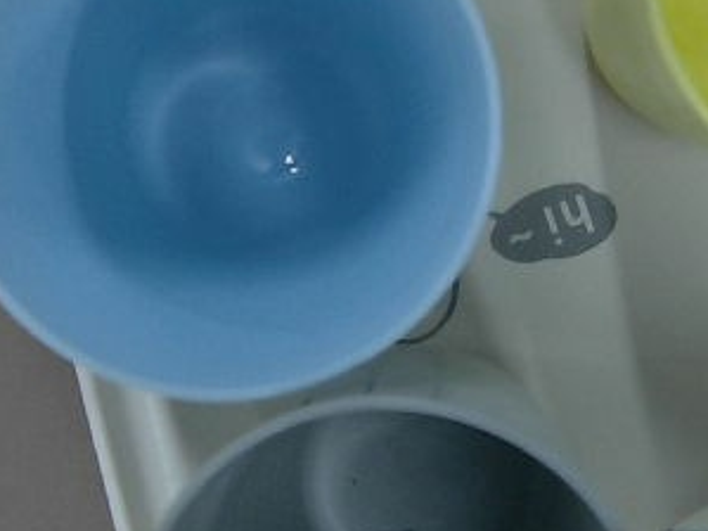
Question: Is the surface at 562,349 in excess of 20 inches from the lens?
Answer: no

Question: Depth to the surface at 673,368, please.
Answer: 9.6 inches

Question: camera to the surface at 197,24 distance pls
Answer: 8.6 inches

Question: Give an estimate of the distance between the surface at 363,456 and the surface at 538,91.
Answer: 3.5 inches

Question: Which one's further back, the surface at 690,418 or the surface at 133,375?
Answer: the surface at 690,418

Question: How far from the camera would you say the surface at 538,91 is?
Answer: 9.3 inches

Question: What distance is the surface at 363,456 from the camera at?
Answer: 9.6 inches

